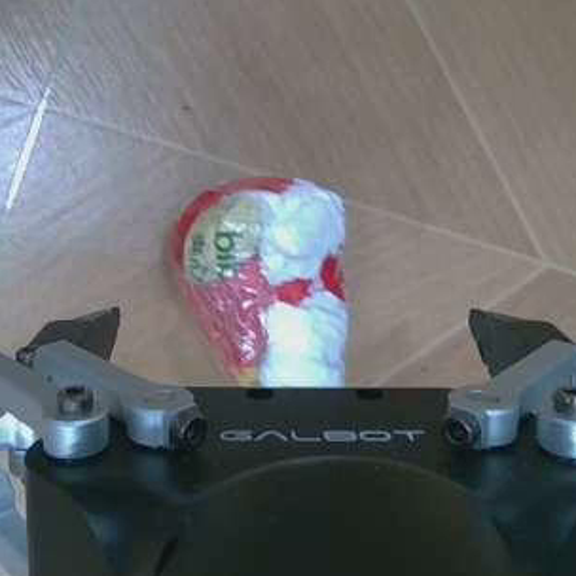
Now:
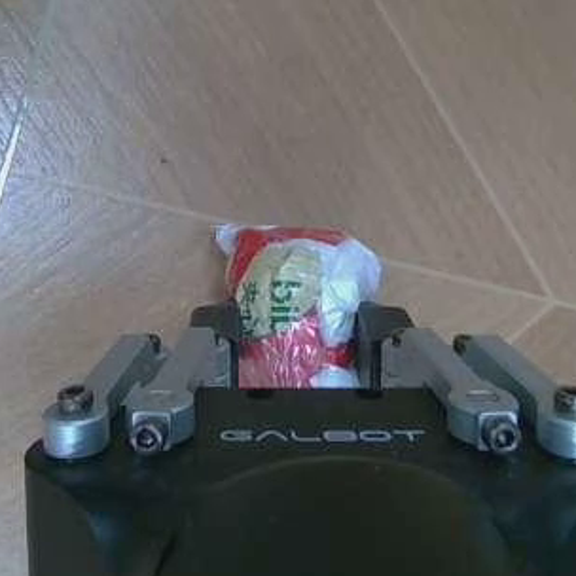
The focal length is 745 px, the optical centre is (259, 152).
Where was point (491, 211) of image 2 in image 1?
[492, 175]
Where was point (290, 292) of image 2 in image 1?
moved
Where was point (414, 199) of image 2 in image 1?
[418, 159]
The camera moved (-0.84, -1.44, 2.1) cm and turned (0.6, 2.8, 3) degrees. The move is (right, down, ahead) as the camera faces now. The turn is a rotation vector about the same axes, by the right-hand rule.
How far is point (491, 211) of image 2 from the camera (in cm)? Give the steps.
Same point in image 1: (492, 175)
Lens distortion: small
With the camera's turn undone = (492, 175) rotated by (-0.6, -2.8, -3) degrees = (454, 171)
Disparity in y = 171 - 211 = -40 px
Pixels from centre = 171 - 152 = 19 px
Depth = (focal length × move down - pixels from centre × move ahead) / disparity = (745 × (-1.44) - 19 × 2.1) / (-40) = (-1072.8 - 39.9) / (-40) = -1112.7 / (-40) = 27.8 cm
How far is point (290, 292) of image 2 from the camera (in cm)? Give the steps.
Same point in image 1: it moved, so can't triangulate
Estimated depth ≈ 19.2 cm
